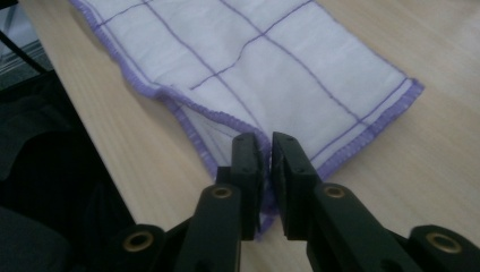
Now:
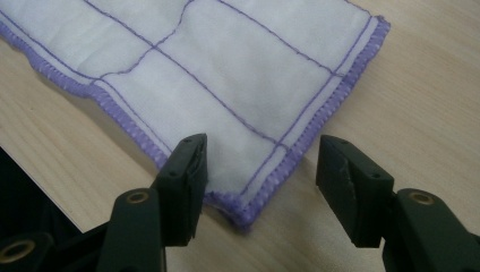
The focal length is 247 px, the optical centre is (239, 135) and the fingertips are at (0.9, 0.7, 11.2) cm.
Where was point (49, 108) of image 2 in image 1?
[126, 108]
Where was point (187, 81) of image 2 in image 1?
[236, 105]
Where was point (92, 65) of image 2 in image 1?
[166, 79]
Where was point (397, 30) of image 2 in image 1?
[436, 91]
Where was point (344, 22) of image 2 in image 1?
[379, 79]
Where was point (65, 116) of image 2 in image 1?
[136, 116]
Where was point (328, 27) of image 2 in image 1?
[363, 81]
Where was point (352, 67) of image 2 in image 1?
[378, 119]
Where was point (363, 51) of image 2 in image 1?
[392, 107]
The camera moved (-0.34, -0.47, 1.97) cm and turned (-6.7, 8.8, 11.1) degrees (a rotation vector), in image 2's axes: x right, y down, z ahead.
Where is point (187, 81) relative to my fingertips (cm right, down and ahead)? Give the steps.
In image 1: (236, 105)
Lens distortion: small
Without the rotation = (236, 105) rotated by (6.7, -8.8, -11.1) degrees = (189, 79)
Disparity in x = 189 - 187 = 2 px, too small to triangulate
Depth ≈ 12.6 cm
Right of the camera = (x - centre x) · depth / focal length = (187 - 239) · 12.6 / 247 = -2.7 cm
Down from the camera = (y - centre y) · depth / focal length = (81 - 135) · 12.6 / 247 = -2.8 cm
From the fingertips = (right, down, depth) - fingertips = (-2.7, -2.8, 12.6) - (0.9, 0.7, 11.2) = (-3.6, -3.5, 1.4) cm
Between the fingers? no
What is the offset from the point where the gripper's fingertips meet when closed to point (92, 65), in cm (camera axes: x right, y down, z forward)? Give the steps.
In image 1: (166, 79)
Lens distortion: small
Without the rotation = (166, 79) rotated by (6.7, -8.8, -11.1) degrees = (106, 64)
Disparity in x = 106 - 92 = 14 px
Pixels from centre = 106 - 239 = -133 px
Depth = (focal length · move right - pixels from centre · move ahead) / disparity = (247 · (-0.34) - (-133) · 1.97) / 14 = (-83.98 - (-262.01)) / 14 = 178.03 / 14 = 12.7 cm
Right of the camera = (x - centre x) · depth / focal length = (92 - 239) · 12.7 / 247 = -7.6 cm
Down from the camera = (y - centre y) · depth / focal length = (65 - 135) · 12.7 / 247 = -3.6 cm
From the fingertips = (right, down, depth) - fingertips = (-7.6, -3.6, 12.7) - (0.9, 0.7, 11.2) = (-8.5, -4.3, 1.5) cm
Between the fingers? no
